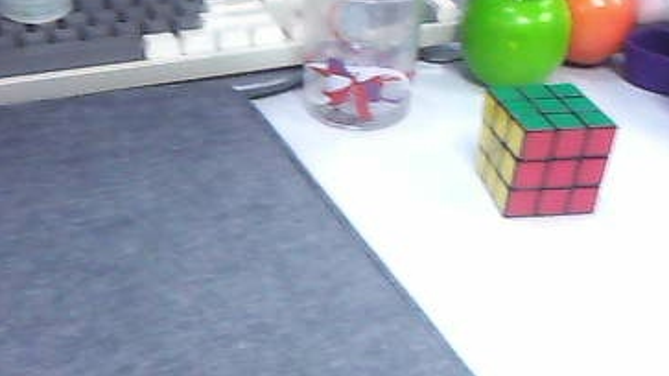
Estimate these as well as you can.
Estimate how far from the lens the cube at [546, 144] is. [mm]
About 451 millimetres
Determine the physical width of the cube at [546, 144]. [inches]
About 3.0 inches
